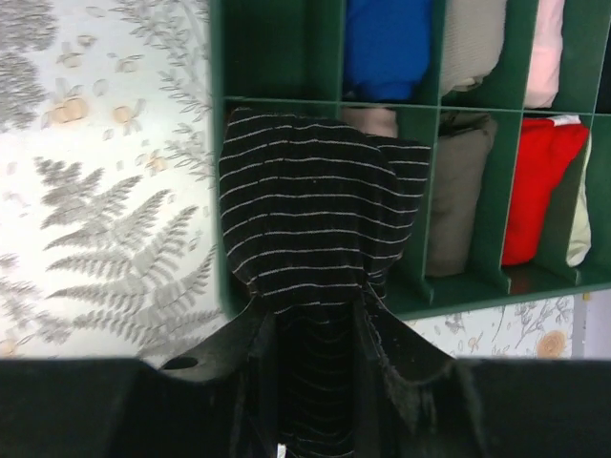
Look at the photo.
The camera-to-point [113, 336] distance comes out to 27.1 cm.
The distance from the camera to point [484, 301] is 25.2 cm.
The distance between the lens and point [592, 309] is 40.9 cm.
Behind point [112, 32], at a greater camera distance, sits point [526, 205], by 4.6 cm.
